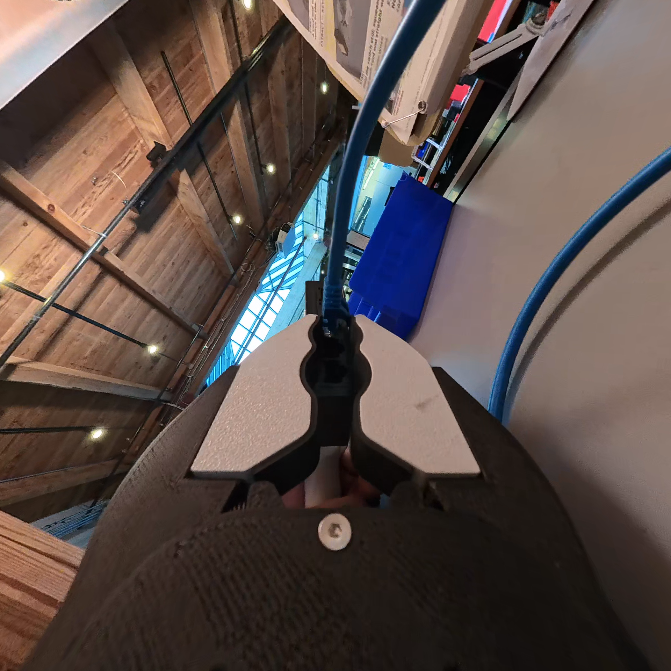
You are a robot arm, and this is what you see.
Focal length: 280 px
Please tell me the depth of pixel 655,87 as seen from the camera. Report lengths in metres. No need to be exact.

approximately 0.12 m

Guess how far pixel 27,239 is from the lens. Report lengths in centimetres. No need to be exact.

approximately 227 cm

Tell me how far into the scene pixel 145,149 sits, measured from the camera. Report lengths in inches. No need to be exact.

approximately 115 in

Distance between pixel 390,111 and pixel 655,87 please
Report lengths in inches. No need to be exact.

approximately 13 in

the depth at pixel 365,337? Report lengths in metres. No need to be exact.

approximately 0.11 m

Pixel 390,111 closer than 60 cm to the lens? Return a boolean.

true

